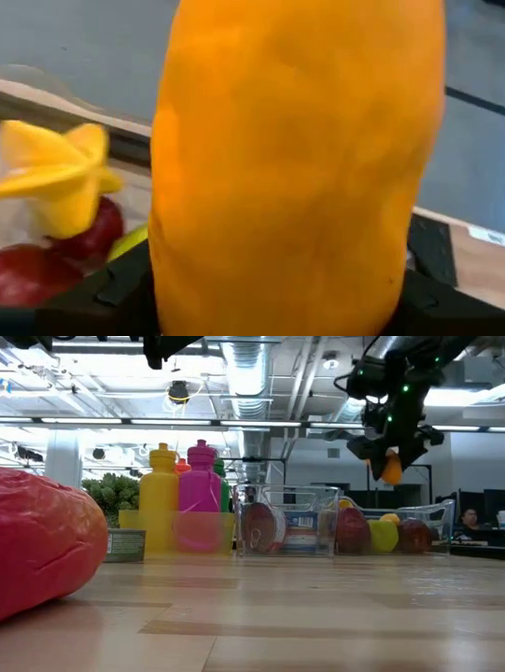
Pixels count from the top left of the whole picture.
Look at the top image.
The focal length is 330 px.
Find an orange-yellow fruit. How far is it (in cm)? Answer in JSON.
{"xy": [294, 173], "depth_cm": 5.4}
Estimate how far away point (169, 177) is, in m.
0.063
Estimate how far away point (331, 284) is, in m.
0.061
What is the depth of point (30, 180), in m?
0.159
